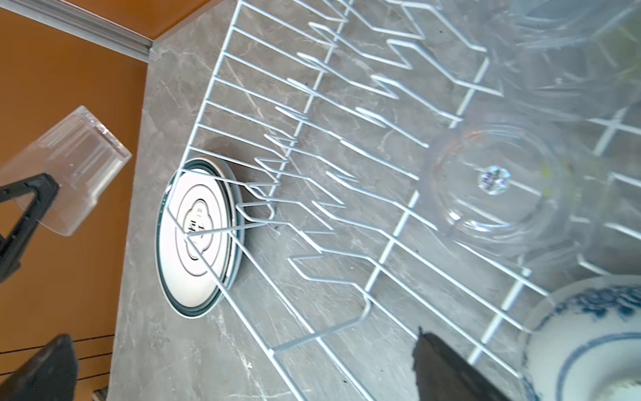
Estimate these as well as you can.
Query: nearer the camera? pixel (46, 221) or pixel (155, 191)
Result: Pixel (46, 221).
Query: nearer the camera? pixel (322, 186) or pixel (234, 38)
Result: Pixel (322, 186).
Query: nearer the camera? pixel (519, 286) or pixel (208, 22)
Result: Pixel (519, 286).
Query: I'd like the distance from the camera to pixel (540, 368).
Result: Roughly 22.1 cm.
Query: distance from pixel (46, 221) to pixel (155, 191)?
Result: Roughly 37.5 cm.
